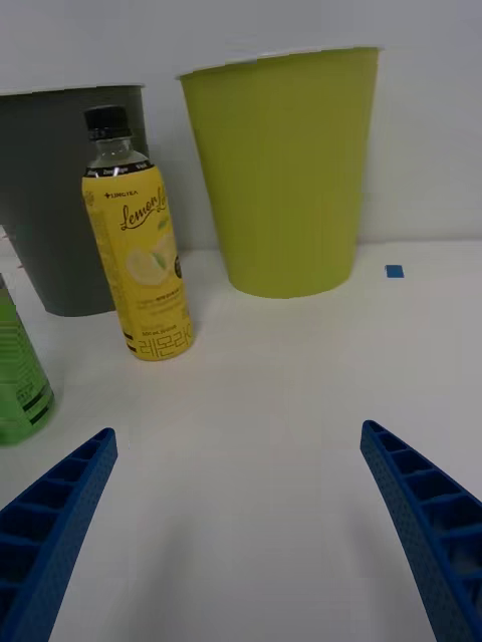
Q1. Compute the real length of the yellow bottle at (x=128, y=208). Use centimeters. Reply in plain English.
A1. It's about 20.5 centimetres long.

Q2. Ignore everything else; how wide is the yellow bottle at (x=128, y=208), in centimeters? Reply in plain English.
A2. Maybe 6.1 centimetres.

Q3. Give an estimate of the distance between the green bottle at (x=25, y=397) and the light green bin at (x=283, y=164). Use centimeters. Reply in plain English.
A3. Estimated: 29.4 centimetres.

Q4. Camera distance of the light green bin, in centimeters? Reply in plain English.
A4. About 36.7 centimetres.

